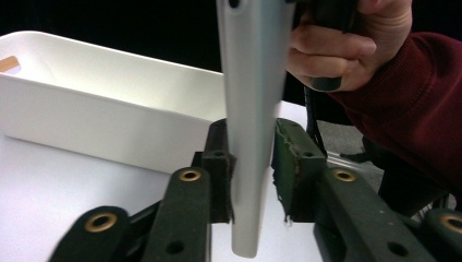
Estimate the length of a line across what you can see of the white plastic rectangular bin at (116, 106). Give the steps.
True size ≈ 12.4 cm
Edge pixels: (94, 155), (118, 52)
Size in pixels = √((118 − 94)² + (155 − 52)²) = 106 px
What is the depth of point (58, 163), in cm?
25.9
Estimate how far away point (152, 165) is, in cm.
26.4
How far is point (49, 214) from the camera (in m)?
0.217
